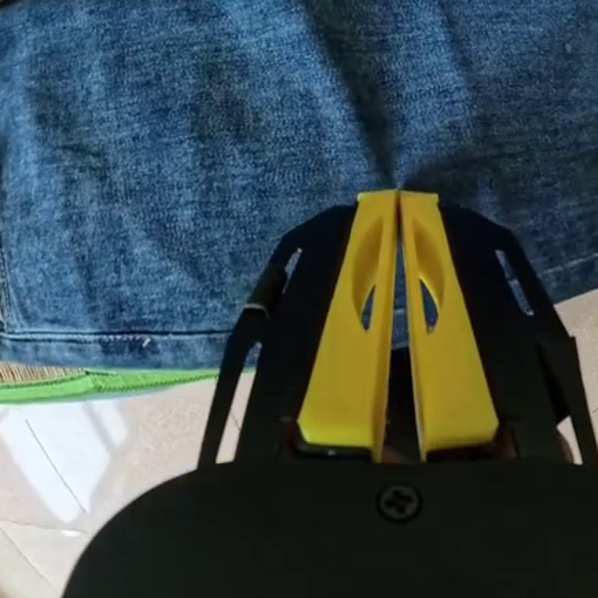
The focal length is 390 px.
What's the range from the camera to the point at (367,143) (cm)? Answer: 17.1 centimetres
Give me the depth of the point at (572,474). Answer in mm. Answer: 48 millimetres
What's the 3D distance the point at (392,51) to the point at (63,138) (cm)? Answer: 17.4 centimetres
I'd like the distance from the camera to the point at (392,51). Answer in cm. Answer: 15.9 centimetres
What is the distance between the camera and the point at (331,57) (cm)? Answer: 15.7 centimetres
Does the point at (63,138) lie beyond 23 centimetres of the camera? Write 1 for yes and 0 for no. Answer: 0
